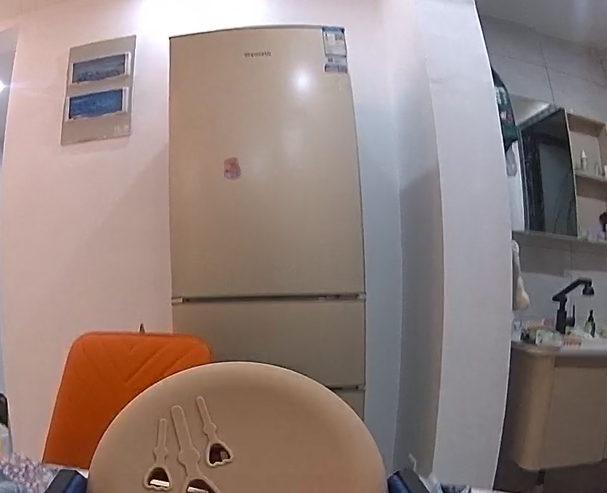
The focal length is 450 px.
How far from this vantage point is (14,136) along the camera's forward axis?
172.3 centimetres

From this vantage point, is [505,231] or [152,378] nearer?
[152,378]

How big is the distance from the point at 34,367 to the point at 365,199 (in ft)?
5.115

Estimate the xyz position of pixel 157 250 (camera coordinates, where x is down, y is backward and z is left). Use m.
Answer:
(0.004, -1.700, 0.565)

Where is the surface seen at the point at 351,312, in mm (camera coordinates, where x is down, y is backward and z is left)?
(174, -1193, -129)

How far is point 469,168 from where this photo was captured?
4.379 feet

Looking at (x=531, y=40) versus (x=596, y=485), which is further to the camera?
(x=531, y=40)

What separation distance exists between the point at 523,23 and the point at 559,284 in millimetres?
1300

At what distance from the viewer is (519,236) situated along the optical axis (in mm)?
1766

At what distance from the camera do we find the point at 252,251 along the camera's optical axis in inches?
47.04

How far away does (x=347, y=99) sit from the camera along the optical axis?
1.260 m

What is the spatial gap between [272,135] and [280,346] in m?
0.584

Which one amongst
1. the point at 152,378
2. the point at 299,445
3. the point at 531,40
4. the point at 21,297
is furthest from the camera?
the point at 531,40

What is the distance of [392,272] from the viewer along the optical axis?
69.00 inches

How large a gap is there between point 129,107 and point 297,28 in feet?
2.803

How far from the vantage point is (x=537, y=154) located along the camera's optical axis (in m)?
1.769

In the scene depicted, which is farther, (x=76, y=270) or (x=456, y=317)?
(x=76, y=270)

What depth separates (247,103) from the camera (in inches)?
48.77

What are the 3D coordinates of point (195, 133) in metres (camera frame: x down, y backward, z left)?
(-0.330, -1.223, 0.290)

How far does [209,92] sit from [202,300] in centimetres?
60.6

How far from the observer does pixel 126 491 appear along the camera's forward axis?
0.089 metres

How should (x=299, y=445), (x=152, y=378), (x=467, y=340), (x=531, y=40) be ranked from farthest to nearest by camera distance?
(x=531, y=40), (x=467, y=340), (x=152, y=378), (x=299, y=445)

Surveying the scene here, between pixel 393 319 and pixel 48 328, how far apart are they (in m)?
1.429
